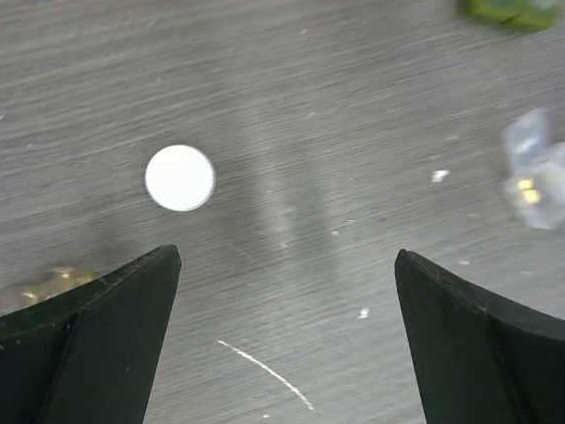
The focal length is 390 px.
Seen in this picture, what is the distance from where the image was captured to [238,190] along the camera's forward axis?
0.809 feet

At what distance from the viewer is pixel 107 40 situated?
0.763 feet

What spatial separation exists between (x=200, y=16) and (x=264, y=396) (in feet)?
0.801

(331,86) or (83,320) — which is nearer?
(83,320)

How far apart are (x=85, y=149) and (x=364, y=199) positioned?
0.176 metres

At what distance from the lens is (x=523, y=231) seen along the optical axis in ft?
0.894

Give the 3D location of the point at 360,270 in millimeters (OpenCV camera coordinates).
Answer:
(52, 39, 259)

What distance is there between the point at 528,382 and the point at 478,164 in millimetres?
229

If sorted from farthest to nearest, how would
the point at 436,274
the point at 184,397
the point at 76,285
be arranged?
the point at 184,397, the point at 76,285, the point at 436,274

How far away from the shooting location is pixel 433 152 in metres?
0.262

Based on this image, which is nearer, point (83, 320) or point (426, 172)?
point (83, 320)

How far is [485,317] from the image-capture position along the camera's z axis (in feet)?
0.272

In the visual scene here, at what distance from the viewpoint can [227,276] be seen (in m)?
0.248

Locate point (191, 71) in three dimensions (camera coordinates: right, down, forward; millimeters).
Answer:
(-56, -86, 240)

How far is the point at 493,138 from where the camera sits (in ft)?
0.876

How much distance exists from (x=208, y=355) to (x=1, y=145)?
17.5cm

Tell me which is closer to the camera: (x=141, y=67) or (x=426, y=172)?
(x=141, y=67)

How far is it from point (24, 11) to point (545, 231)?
0.366 meters

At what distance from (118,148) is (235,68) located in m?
0.086

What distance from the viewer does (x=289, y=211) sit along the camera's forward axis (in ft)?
0.824

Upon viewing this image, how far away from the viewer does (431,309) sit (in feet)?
0.367

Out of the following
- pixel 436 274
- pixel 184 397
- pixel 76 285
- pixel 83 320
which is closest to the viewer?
pixel 83 320

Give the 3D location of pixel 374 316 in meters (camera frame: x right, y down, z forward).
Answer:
(0.062, 0.070, 0.261)
